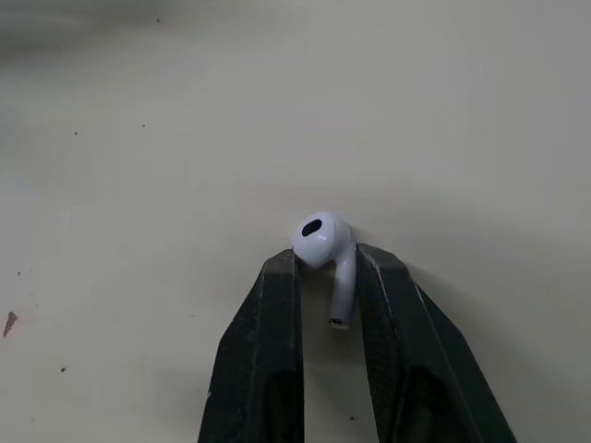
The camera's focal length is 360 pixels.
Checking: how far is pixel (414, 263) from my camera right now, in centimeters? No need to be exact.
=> 10 centimetres
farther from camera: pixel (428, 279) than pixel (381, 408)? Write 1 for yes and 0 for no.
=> 1
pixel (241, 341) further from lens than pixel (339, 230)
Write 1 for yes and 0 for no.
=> 0
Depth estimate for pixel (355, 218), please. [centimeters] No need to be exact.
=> 10 centimetres
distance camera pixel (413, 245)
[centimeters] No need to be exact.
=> 10 centimetres
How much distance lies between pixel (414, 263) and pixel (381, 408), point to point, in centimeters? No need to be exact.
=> 4 centimetres
